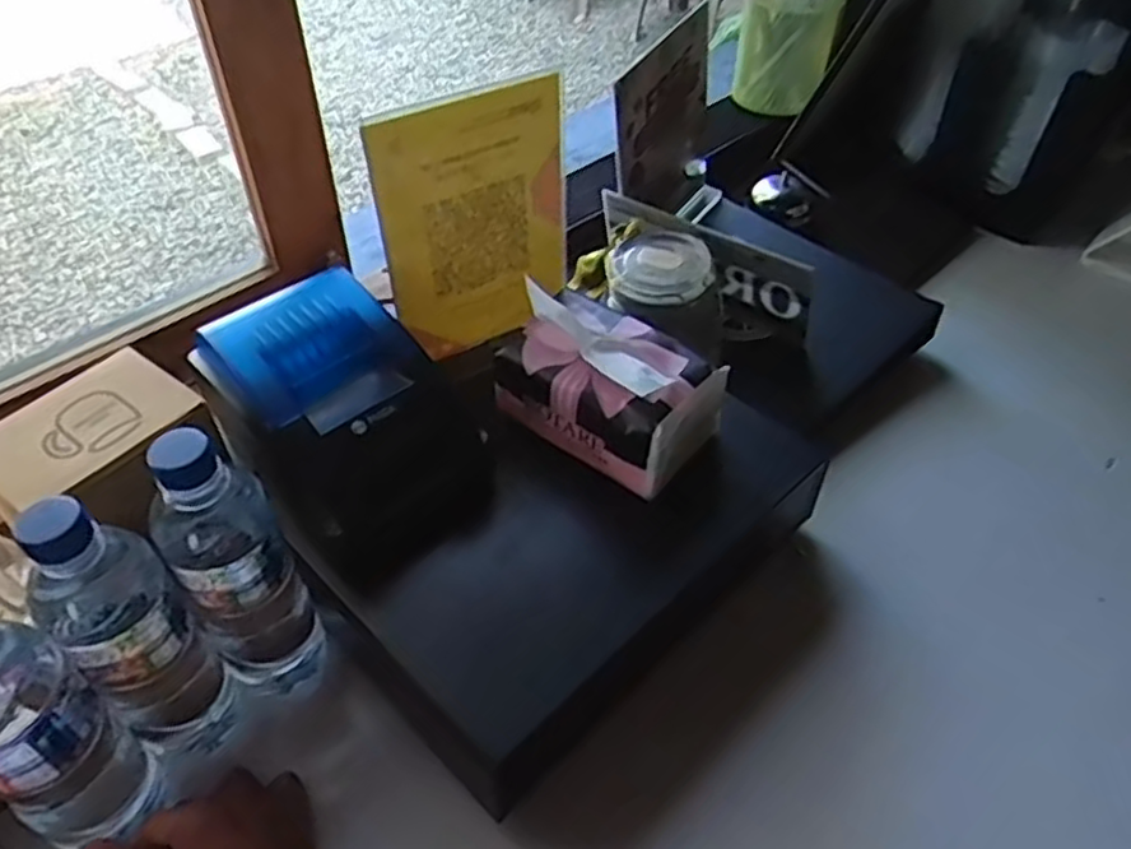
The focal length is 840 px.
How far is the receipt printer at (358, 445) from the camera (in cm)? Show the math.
Edge pixels: (247, 306), (431, 543)
Real size ≈ 20.1 cm
Size in pixels = √((431 - 247)² + (543 - 306)²) = 300 px
Distance = focal length · real size / size in pixels = 840 · 20.1 / 300 = 56.3 cm
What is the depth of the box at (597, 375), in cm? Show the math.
Edge pixels: (501, 348), (694, 454)
Real size ≈ 15.4 cm
Size in pixels = √((694 - 501)² + (454 - 348)²) = 220 px
Distance = focal length · real size / size in pixels = 840 · 15.4 / 220 = 58.8 cm
